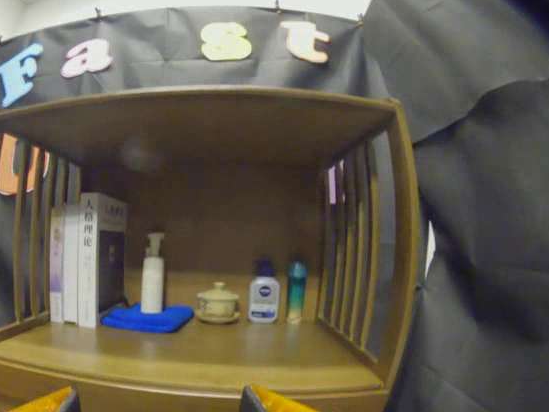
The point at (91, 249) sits 46.9 cm from the camera.
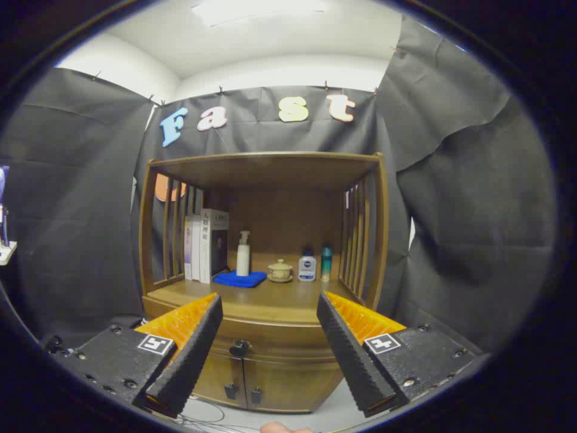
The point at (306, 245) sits 67.9 cm from the camera.
